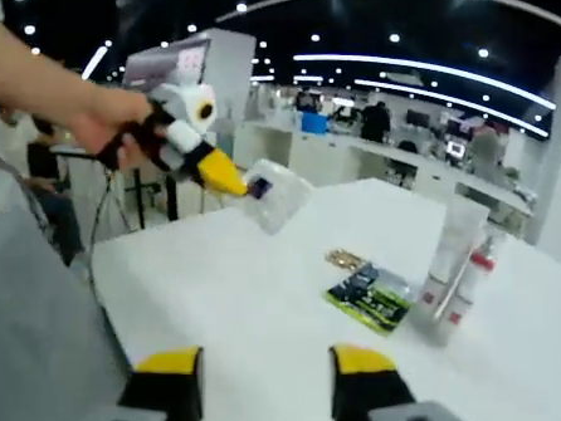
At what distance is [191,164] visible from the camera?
0.229 meters

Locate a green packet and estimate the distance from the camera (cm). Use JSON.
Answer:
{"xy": [370, 298], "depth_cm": 36.1}

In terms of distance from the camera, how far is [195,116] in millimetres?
280

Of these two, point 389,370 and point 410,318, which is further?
point 410,318

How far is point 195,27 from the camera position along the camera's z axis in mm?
3925

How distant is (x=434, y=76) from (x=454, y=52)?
5.287 ft

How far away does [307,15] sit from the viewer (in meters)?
3.503

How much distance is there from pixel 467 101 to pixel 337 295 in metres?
6.199

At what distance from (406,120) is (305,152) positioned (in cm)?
325.2

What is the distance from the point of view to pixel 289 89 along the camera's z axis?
527.5cm

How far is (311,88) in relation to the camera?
5.487 metres

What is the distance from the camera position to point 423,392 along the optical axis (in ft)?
0.677

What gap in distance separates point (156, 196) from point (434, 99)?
18.962ft

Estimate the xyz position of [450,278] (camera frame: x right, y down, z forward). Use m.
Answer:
(0.218, 0.081, 0.276)

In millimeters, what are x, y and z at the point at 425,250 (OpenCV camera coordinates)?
(338, 87, 540)

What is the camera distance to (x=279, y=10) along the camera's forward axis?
3.444 metres

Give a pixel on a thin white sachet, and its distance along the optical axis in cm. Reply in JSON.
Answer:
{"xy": [276, 194], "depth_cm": 23.3}

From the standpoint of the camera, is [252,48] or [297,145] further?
[252,48]

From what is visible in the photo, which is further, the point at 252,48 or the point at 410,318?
the point at 252,48
